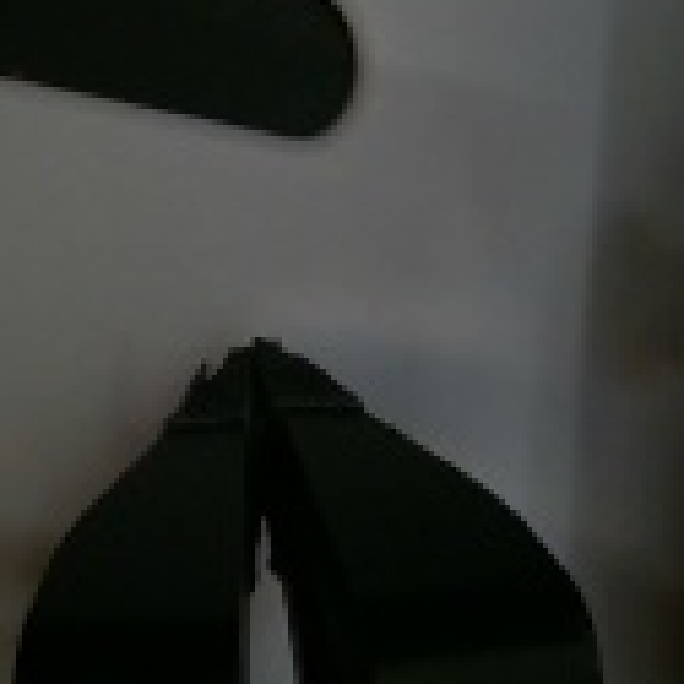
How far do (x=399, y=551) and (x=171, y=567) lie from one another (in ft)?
0.074

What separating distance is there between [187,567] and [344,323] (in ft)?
0.334

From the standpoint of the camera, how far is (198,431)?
0.108 metres

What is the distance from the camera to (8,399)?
0.548 feet

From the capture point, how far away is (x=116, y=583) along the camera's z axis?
0.260ft

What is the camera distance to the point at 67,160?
170 mm

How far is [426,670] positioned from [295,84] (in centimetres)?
12.4

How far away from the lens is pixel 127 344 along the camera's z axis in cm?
17.4

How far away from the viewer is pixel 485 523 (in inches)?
3.55

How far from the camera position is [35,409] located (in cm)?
16.8

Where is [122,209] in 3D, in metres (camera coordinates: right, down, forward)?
(-0.046, -0.021, 0.173)

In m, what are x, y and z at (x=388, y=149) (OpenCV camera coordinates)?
(0.010, -0.031, 0.185)

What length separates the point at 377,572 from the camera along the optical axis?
0.084 metres

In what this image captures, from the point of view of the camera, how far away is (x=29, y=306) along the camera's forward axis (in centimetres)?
16.9

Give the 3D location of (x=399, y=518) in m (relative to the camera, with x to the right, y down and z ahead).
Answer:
(0.006, 0.014, 0.091)
